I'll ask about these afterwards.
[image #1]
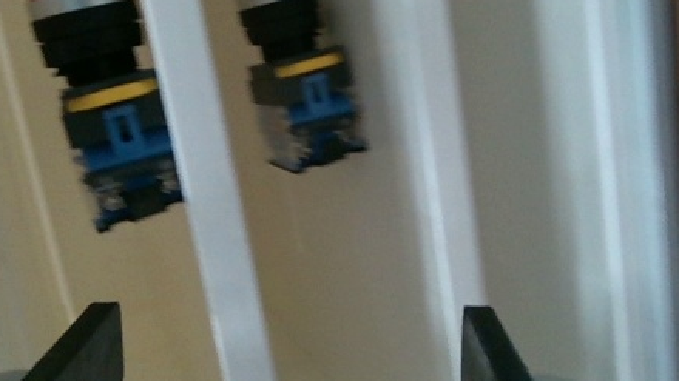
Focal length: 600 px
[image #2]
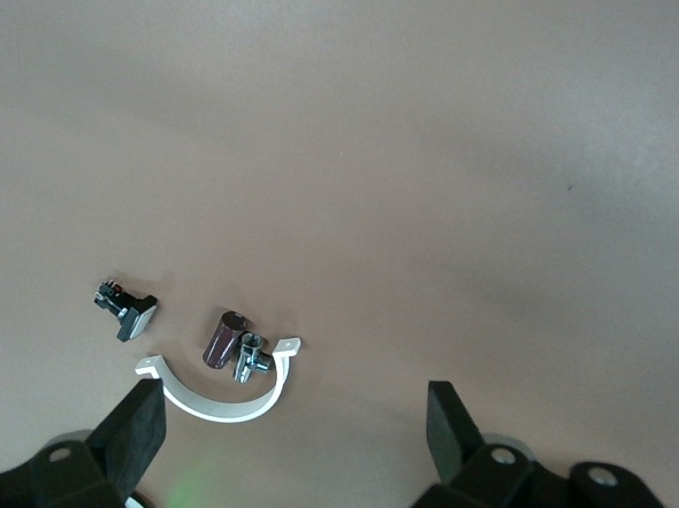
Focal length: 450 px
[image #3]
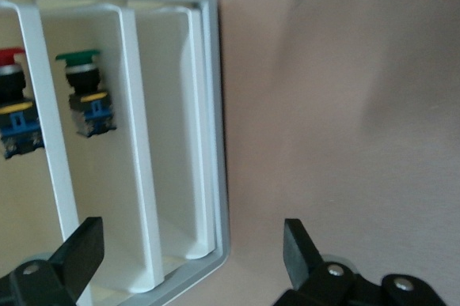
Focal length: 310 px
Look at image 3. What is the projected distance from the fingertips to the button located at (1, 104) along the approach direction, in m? 0.062 meters ahead.
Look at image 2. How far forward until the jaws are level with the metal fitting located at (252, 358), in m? Roughly 0.318 meters.
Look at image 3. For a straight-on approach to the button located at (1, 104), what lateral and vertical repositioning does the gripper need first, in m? 0.144 meters to the left and 0.068 meters up in the tool frame.
